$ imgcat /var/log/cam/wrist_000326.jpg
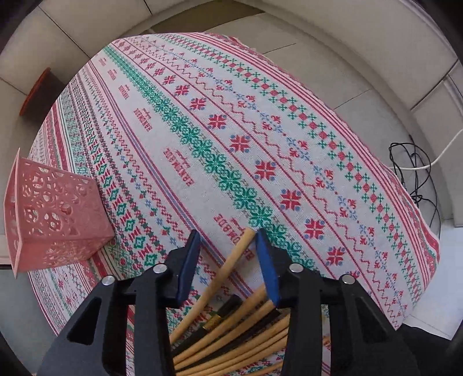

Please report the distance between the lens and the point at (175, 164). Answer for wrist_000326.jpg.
14.1 cm
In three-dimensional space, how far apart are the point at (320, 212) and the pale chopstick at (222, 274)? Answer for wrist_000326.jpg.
8.4 cm
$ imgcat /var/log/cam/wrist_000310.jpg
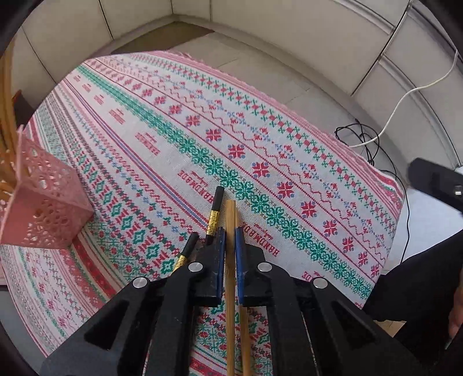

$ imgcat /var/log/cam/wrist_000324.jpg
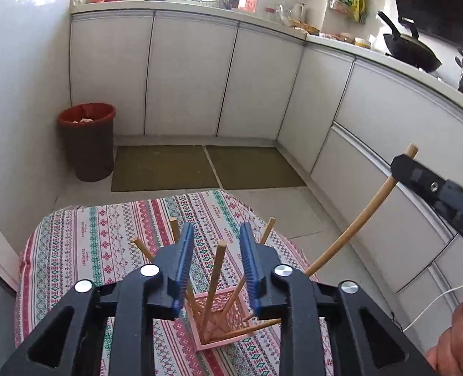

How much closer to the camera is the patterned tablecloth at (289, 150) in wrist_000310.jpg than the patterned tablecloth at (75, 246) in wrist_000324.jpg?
18.6 cm
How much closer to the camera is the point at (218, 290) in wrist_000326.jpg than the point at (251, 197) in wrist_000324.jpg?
89.8 cm
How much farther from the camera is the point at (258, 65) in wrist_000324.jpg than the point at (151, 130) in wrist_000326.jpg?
85.9 cm
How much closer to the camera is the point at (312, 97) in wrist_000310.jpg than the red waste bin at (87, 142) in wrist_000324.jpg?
18.6 cm
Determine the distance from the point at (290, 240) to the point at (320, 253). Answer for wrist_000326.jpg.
2.6 cm
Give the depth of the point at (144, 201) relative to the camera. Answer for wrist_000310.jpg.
14.7 cm
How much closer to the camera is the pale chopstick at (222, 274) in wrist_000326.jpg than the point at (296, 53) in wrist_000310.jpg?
35.7 cm
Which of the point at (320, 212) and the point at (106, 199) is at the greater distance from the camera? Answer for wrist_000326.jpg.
the point at (106, 199)
